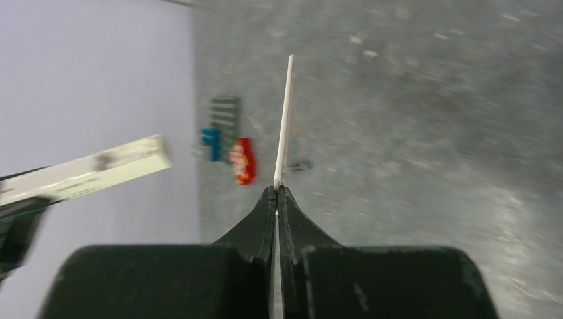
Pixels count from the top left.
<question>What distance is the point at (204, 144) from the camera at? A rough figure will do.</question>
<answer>Approx. 59 centimeters.</answer>
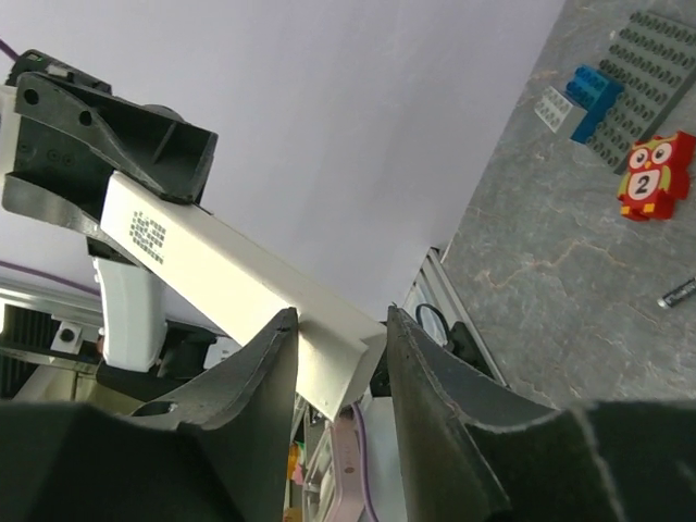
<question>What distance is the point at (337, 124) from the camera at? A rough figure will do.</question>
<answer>Approx. 74 centimeters.</answer>
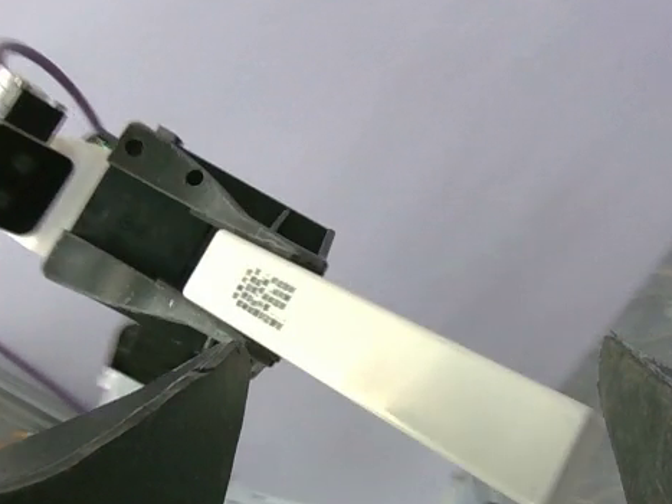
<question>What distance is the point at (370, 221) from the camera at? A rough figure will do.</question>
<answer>Approx. 79 centimeters.</answer>
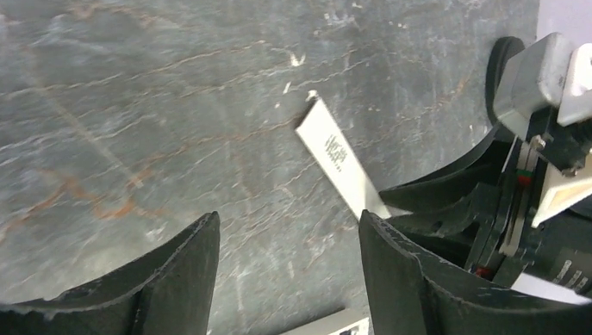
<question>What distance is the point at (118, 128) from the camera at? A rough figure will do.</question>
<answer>Approx. 16 centimeters.</answer>
